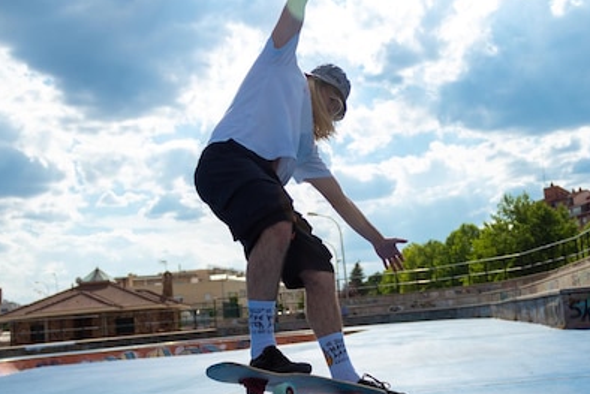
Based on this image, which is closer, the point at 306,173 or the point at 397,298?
the point at 306,173

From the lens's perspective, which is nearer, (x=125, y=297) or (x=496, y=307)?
(x=496, y=307)

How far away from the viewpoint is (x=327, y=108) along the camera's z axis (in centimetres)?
329

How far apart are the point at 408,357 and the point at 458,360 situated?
1293mm

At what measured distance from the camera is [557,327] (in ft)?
34.1

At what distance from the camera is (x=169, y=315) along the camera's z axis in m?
64.2

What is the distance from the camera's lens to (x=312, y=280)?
9.63ft

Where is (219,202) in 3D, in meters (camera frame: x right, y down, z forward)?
(-0.29, 0.02, 2.80)

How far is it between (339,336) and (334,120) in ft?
3.35

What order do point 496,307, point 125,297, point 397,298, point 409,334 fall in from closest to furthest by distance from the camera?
point 409,334 → point 496,307 → point 397,298 → point 125,297

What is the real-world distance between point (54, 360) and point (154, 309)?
4102 cm

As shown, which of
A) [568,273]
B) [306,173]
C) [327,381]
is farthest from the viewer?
[568,273]

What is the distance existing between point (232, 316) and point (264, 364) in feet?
111

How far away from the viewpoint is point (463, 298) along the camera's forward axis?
32.9 metres

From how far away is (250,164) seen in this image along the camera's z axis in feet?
9.18

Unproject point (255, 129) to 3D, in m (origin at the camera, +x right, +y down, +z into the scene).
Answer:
(-0.16, -0.27, 2.88)

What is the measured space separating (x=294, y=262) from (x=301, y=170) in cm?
48

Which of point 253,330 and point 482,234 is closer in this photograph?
point 253,330

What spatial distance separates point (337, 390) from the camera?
2.77 metres

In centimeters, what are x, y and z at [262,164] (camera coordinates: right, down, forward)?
(-13, -13, 287)

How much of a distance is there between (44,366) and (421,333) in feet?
29.0

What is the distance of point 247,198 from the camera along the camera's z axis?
8.92 ft

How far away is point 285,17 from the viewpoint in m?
2.87
